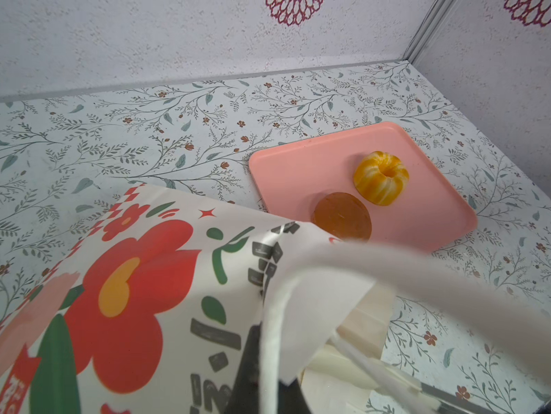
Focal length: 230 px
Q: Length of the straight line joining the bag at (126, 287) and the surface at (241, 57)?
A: About 23 in
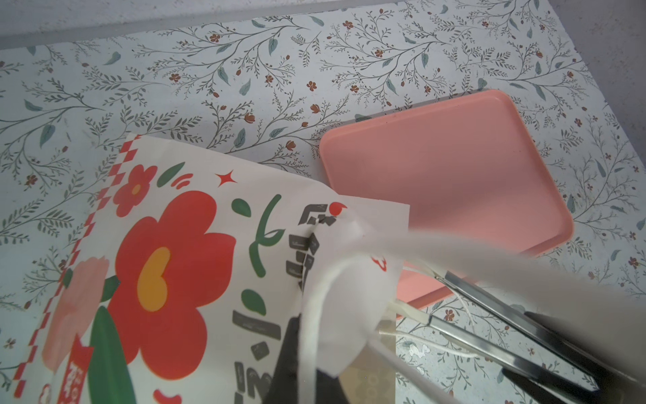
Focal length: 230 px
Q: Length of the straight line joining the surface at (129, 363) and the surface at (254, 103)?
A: About 13 in
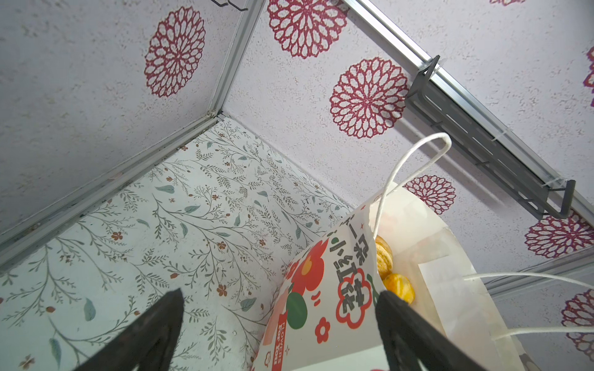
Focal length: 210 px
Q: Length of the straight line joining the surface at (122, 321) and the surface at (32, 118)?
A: About 10 in
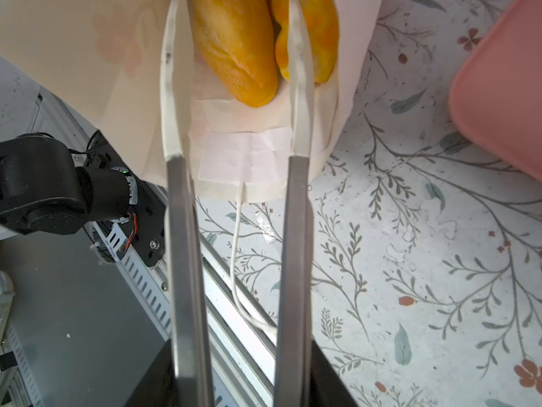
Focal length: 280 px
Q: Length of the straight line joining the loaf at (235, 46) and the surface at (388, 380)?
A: About 10 in
